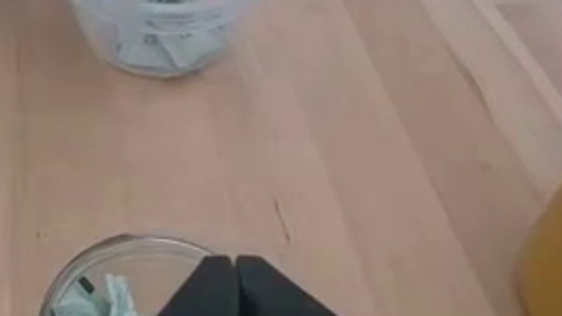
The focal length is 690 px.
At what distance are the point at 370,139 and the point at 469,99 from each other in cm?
6.5

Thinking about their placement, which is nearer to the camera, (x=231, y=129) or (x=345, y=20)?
(x=231, y=129)

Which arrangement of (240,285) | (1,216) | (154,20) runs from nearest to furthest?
(240,285) → (1,216) → (154,20)

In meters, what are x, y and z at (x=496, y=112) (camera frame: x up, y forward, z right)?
(0.022, 0.368, 0.105)

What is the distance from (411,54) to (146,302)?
23.5cm

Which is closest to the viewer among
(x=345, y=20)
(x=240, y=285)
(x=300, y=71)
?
(x=240, y=285)

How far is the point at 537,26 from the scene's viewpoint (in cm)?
42.7

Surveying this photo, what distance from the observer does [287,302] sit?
8.8 cm

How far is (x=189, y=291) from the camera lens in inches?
3.56

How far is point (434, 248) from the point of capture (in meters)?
0.299

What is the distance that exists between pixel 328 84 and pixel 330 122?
2.8 cm

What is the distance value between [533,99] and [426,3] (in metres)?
0.088

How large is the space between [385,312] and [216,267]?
184 millimetres

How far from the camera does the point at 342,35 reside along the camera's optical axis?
391 millimetres

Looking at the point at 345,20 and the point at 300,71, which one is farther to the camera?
the point at 345,20

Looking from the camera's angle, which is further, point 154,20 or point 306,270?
point 154,20

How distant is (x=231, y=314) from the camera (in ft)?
0.272

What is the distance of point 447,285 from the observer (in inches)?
11.30

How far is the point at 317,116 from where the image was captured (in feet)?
1.122

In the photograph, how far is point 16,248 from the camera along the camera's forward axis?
0.258 m

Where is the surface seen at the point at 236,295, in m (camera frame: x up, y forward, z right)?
(-0.018, 0.089, -0.006)

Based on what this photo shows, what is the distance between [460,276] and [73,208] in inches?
6.25

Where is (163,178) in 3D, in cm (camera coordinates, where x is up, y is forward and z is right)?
(-0.9, 29.7, -5.1)
